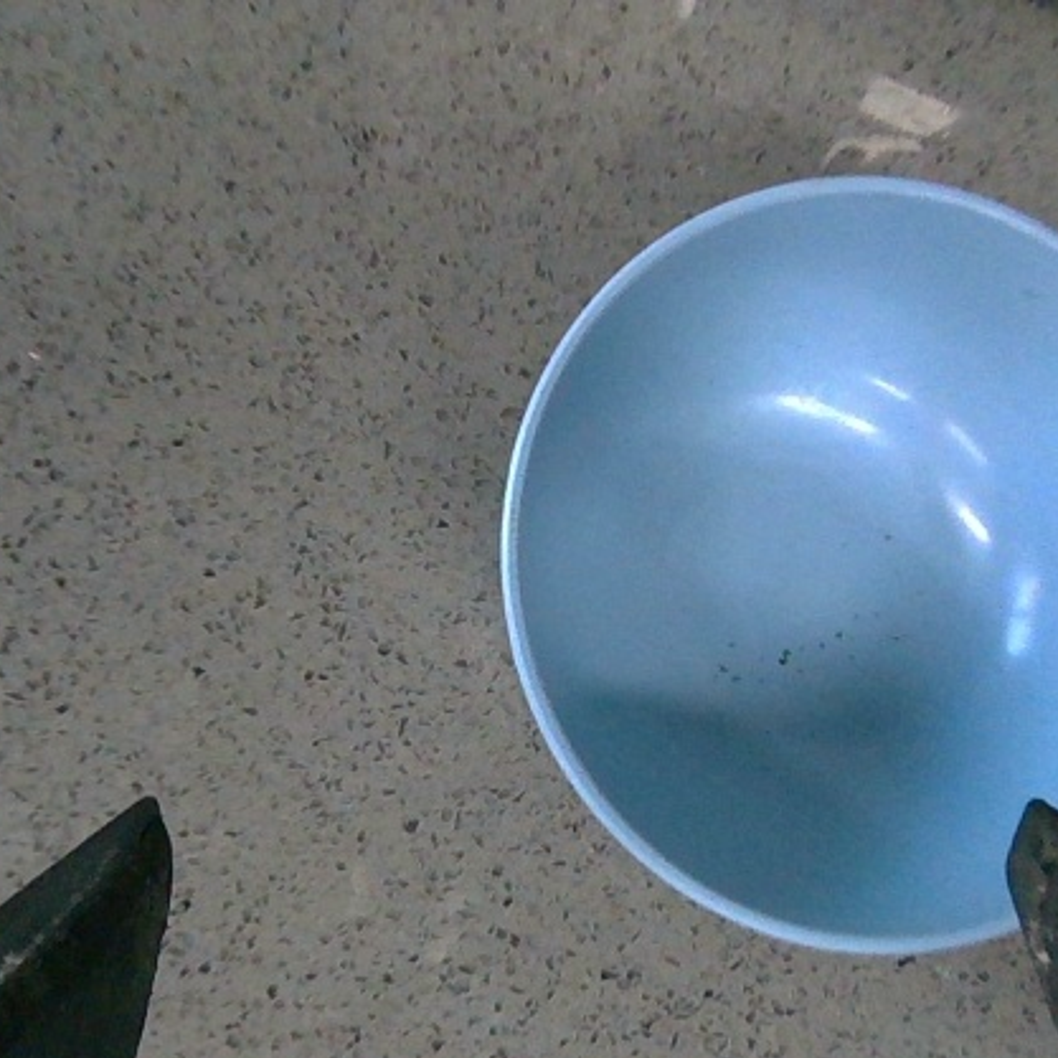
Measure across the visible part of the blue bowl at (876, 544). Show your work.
Real span ≈ 13.3 cm
Edge pixels: (874, 178), (874, 950)
Apparent span = 950 - 178 = 772 px
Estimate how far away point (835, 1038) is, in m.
0.23
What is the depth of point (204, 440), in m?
0.22
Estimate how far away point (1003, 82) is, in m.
0.25
